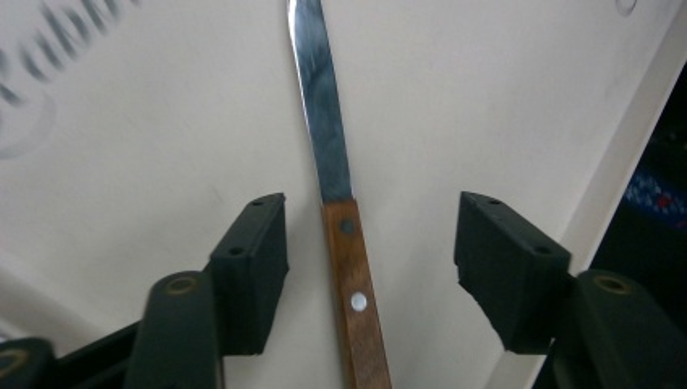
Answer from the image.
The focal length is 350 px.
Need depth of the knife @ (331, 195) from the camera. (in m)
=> Approx. 0.138 meters.
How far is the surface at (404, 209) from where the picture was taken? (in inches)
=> Approx. 5.9 inches.
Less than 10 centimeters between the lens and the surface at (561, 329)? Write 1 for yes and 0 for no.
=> 1
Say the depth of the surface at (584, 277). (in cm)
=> Approx. 6.7 centimeters.
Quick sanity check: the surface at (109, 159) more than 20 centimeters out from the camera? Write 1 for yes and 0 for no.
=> 0
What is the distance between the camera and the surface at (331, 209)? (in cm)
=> Approx. 13.6 centimeters.
